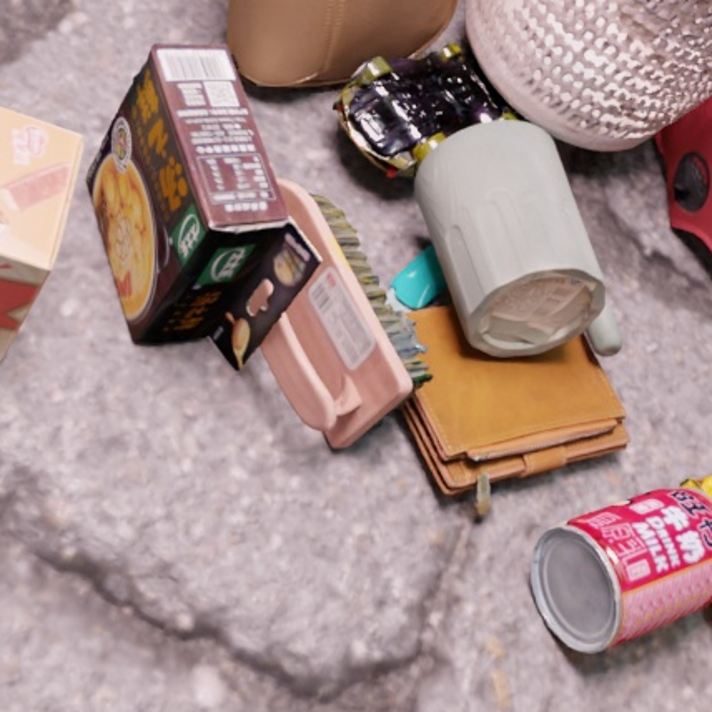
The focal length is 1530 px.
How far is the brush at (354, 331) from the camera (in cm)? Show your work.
Edge pixels: (278, 179), (407, 398)
Physical size parallel to the image plane ≈ 13.0 cm
Size in the image = √((407 − 278)² + (398 − 179)²) = 254 px
Depth = focal length × physical size / size in the image = 1530 × 13.0 / 254 = 78.3 cm
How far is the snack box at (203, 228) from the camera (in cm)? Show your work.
Edge pixels: (129, 86), (247, 360)
Physical size parallel to the image plane ≈ 14.5 cm
Size in the image = √((247 − 129)² + (360 − 86)²) = 298 px
Depth = focal length × physical size / size in the image = 1530 × 14.5 / 298 = 74.4 cm
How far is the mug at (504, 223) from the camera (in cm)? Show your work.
Edge pixels: (470, 126), (547, 352)
Physical size parallel to the image plane ≈ 13.2 cm
Size in the image = √((547 − 470)² + (352 − 126)²) = 239 px
Depth = focal length × physical size / size in the image = 1530 × 13.2 / 239 = 84.5 cm
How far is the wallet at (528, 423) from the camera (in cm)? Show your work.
Edge pixels: (438, 303), (522, 478)
Physical size parallel to the image plane ≈ 10.6 cm
Size in the image = √((522 − 438)² + (478 − 303)²) = 194 px
Depth = focal length × physical size / size in the image = 1530 × 10.6 / 194 = 83.6 cm
